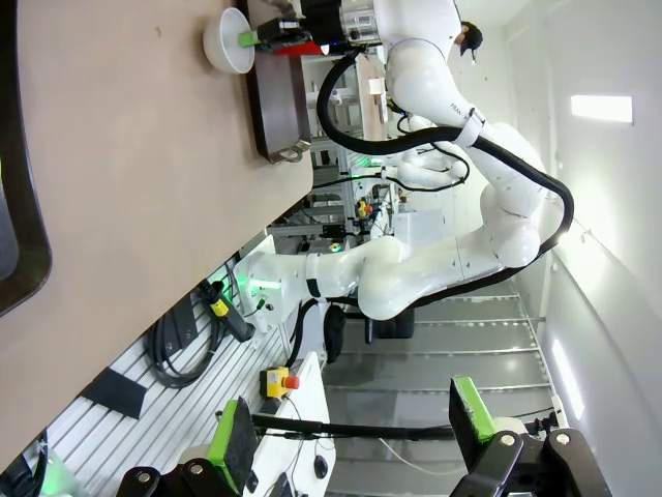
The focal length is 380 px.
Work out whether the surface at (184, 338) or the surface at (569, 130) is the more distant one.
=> The surface at (569, 130), it's more distant.
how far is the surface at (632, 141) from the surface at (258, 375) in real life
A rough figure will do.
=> Estimated: 290 centimeters.
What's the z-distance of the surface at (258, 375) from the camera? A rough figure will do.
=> 95 centimeters or so.
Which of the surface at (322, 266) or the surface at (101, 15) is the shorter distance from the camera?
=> It's the surface at (101, 15).
